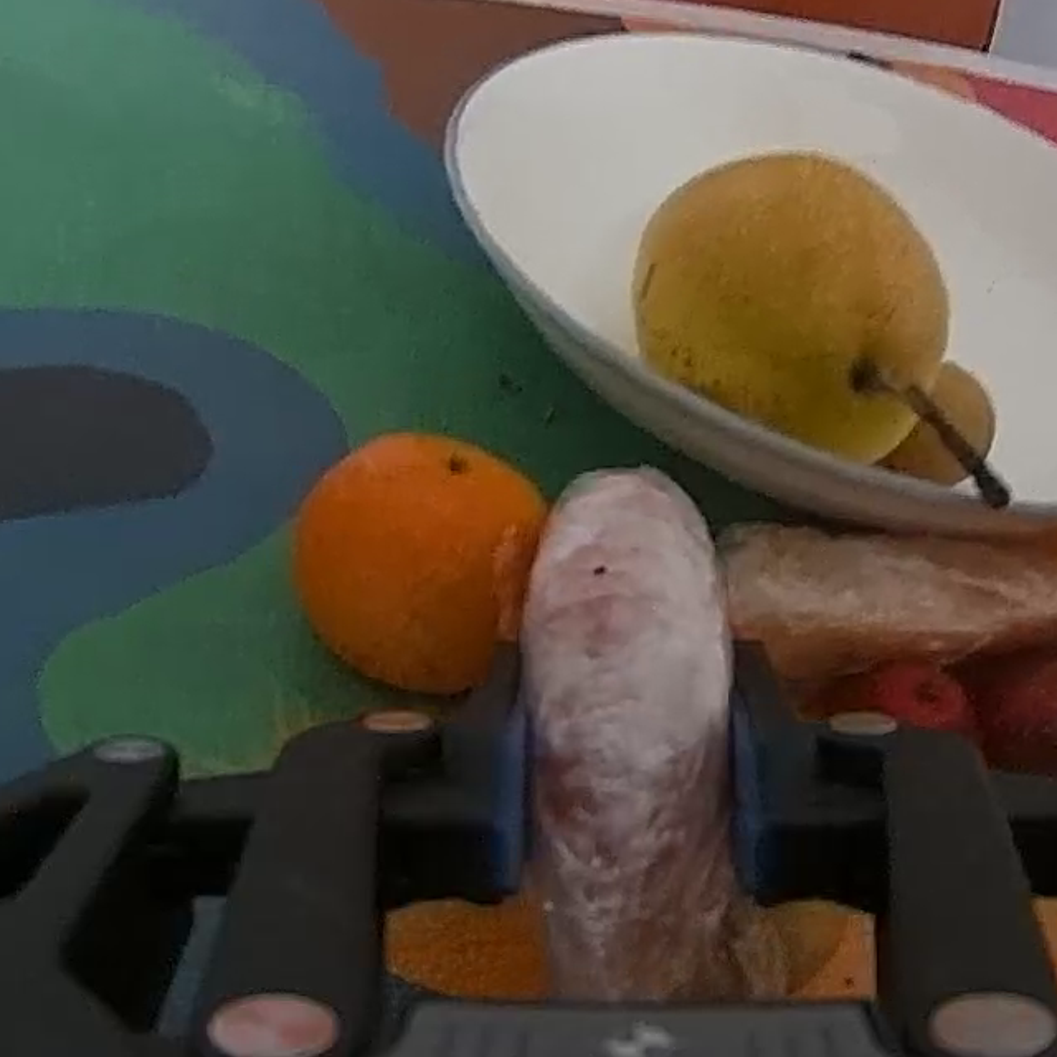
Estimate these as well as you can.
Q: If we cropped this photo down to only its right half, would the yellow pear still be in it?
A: yes
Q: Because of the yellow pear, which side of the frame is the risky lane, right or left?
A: right
